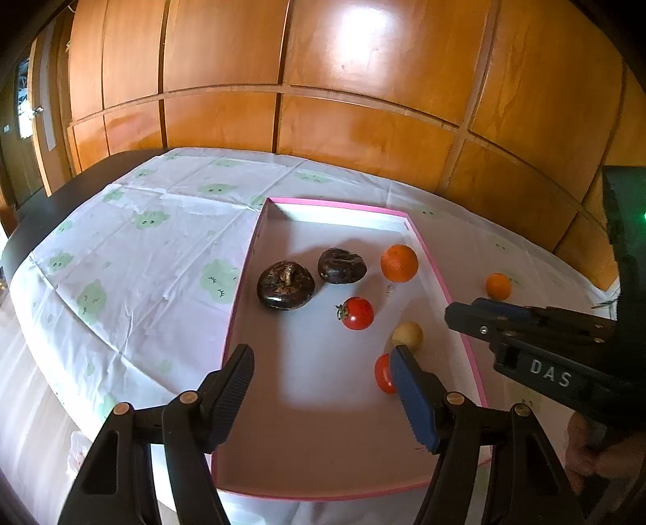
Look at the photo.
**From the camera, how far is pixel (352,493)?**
4.6 inches

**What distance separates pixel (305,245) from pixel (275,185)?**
6.2 inches

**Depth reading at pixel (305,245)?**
10.8 inches

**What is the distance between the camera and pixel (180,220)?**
11.4 inches

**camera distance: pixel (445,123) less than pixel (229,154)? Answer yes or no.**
yes

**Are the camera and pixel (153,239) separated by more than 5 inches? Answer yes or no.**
yes

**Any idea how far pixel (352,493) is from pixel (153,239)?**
13.1 inches

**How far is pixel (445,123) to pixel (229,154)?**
17.8 inches

